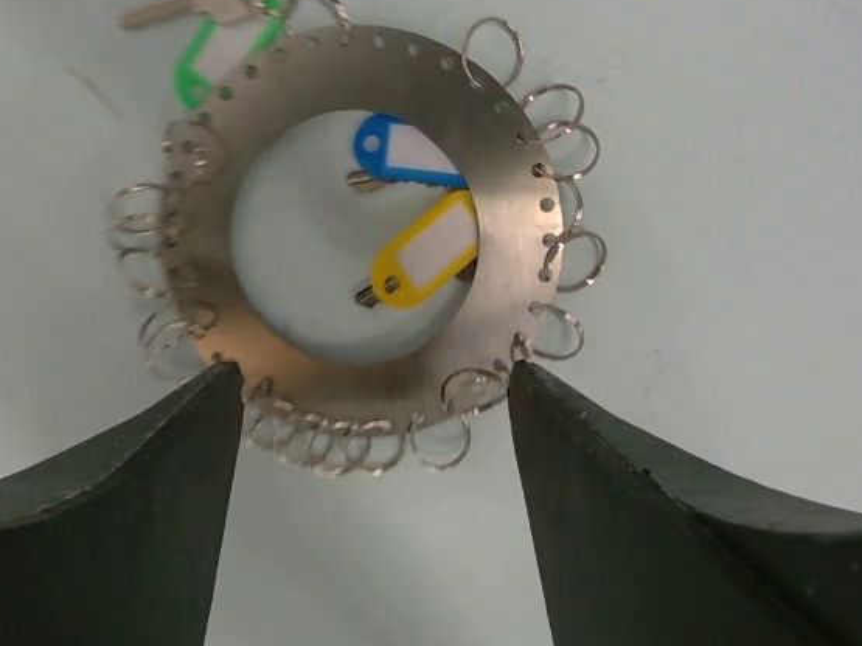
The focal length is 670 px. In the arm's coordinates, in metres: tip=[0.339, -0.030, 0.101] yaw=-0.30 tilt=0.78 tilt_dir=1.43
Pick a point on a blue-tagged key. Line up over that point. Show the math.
Blue-tagged key: at (398, 156)
Spot straight below the gripper: (415, 320)
Error right in the image ≈ -0.006 m
Error up in the image ≈ 0.057 m
Image right, in the arm's axes = (cos(yaw), sin(yaw)) = (cos(-0.30), sin(-0.30)) = (0.955, -0.296)
Image up, in the arm's axes = (-sin(yaw), cos(yaw)) = (0.296, 0.955)
Move = error right × image right + error up × image up = -0.006 × (0.955, -0.296) + 0.057 × (0.296, 0.955) = (0.011, 0.056) m
New position = tip + move = (0.339, -0.030) + (0.011, 0.056) = (0.350, 0.026) m
Length of the move = √(0.011² + 0.056²) = 0.057 m
Lined up to begin with (within 0.02 m)? 0.057 ≥ 0.02, so no
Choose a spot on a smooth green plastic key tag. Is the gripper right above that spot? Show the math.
Smooth green plastic key tag: at (224, 44)
Spot straight below the gripper: (415, 320)
Error right in the image ≈ -0.067 m
Error up in the image ≈ 0.095 m
Image right, in the arm's axes = (cos(yaw), sin(yaw)) = (cos(-0.30), sin(-0.30)) = (0.955, -0.296)
Image up, in the arm's axes = (-sin(yaw), cos(yaw)) = (0.296, 0.955)
Move = error right × image right + error up × image up = -0.067 × (0.955, -0.296) + 0.095 × (0.296, 0.955) = (-0.036, 0.111) m
New position = tip + move = (0.339, -0.030) + (-0.036, 0.111) = (0.303, 0.081) m
Length of the move = √((-0.036)² + 0.111²) = 0.117 m
Lined up (within 0.02 m)? 0.117 ≥ 0.02, so no
